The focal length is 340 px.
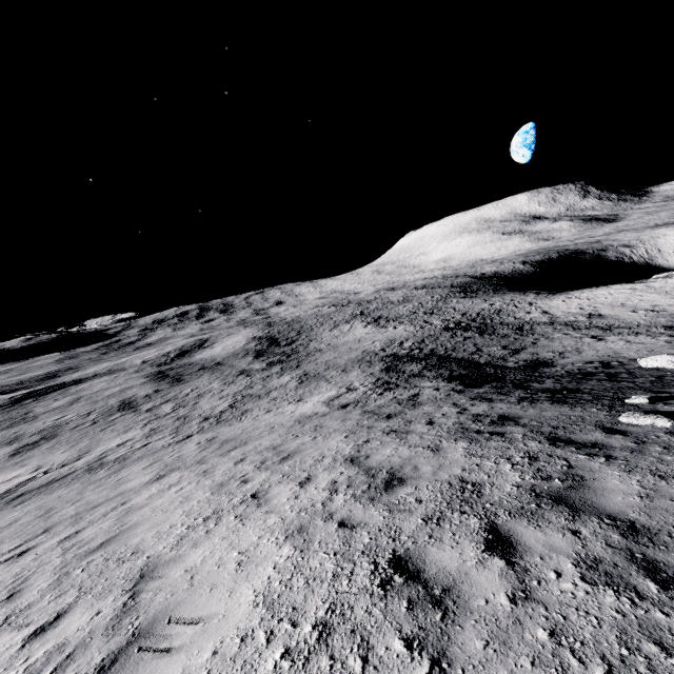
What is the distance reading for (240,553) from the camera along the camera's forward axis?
4.70 m

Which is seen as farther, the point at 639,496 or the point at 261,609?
the point at 639,496

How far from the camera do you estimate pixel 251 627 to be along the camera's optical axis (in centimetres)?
327

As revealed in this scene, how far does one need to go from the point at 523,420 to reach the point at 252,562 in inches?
256

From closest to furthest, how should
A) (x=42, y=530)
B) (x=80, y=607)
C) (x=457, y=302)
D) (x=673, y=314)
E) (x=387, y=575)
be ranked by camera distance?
1. (x=387, y=575)
2. (x=80, y=607)
3. (x=42, y=530)
4. (x=673, y=314)
5. (x=457, y=302)

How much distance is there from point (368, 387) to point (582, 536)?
685 inches

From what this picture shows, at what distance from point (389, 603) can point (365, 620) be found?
0.25 meters

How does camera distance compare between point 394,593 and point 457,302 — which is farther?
point 457,302

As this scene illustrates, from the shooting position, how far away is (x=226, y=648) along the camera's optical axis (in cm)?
311

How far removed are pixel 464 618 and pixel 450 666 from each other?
16.9 inches

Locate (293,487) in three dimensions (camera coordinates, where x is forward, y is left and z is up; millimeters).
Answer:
(6762, 877, -3011)

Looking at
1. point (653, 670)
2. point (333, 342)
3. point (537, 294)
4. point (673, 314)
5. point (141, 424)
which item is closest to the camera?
point (653, 670)

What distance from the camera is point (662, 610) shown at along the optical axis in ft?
8.07

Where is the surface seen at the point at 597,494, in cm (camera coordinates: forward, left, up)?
(406, -314, -190)

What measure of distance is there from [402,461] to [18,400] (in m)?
63.1

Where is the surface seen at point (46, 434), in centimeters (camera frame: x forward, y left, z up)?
(2811, 2420, -813)

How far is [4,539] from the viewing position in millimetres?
9219

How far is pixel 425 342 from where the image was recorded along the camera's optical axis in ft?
117

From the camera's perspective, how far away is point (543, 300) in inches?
1786

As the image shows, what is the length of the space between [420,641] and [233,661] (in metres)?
1.66

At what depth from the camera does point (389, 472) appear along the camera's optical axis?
6.27 metres

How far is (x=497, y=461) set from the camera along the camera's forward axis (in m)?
5.61

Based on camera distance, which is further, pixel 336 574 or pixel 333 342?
pixel 333 342
